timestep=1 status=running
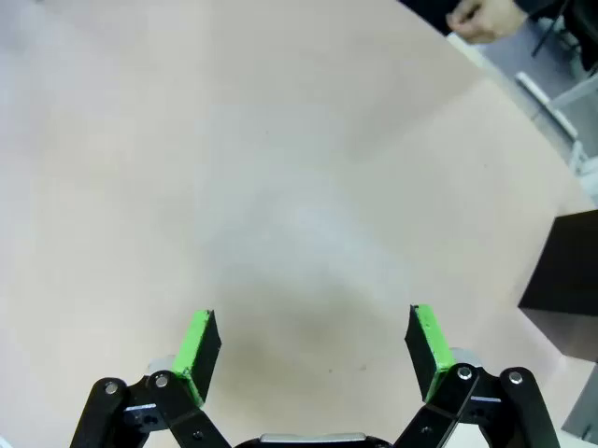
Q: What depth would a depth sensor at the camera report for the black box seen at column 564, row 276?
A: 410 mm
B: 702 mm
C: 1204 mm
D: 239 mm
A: D
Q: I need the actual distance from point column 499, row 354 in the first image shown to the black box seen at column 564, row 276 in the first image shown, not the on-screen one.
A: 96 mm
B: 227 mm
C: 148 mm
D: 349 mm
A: A
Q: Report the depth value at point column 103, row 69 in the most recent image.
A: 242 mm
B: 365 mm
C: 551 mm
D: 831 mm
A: A
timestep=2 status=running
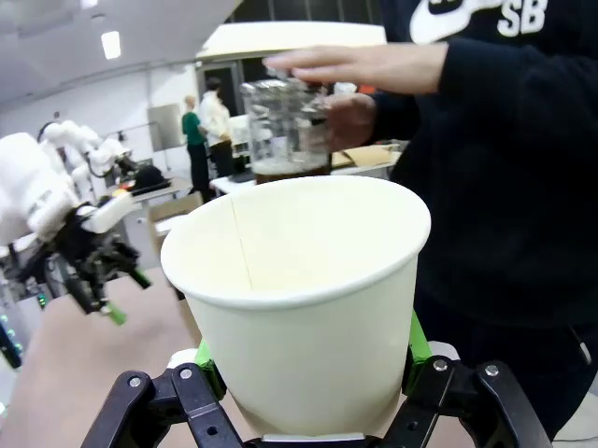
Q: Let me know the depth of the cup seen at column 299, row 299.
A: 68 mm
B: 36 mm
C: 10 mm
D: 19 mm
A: A
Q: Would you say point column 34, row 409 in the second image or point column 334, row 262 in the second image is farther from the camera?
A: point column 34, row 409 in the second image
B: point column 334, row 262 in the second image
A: A
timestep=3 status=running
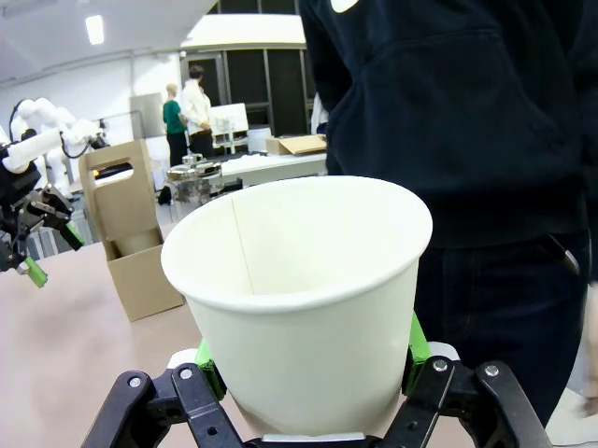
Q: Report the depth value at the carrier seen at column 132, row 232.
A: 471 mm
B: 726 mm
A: A
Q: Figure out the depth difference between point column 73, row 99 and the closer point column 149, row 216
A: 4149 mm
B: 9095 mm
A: A
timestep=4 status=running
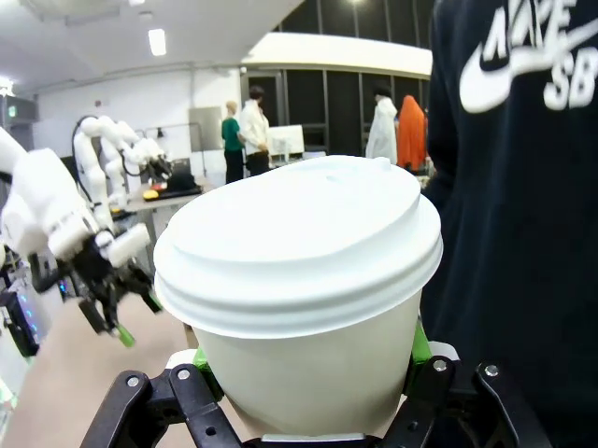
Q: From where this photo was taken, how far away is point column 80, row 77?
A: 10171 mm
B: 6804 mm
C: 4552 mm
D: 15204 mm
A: C
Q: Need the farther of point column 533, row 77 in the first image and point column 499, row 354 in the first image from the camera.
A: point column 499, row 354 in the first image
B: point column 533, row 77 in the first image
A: B
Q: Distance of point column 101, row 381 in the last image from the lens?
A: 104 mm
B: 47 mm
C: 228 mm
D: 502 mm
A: D
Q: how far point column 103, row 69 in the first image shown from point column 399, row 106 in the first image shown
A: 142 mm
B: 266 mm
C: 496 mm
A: B
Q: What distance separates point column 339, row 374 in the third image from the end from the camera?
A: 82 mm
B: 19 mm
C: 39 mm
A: A
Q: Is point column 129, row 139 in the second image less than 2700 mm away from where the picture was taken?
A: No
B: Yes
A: A
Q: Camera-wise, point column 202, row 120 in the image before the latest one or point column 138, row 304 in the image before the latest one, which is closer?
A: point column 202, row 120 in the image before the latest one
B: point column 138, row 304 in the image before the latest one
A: B
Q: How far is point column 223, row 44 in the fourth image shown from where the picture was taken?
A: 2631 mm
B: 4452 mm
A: B
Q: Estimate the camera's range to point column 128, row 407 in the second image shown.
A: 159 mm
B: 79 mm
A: B
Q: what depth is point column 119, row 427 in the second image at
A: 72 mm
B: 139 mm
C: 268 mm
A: A
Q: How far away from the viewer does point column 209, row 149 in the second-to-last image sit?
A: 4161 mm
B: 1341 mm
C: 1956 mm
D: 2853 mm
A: A
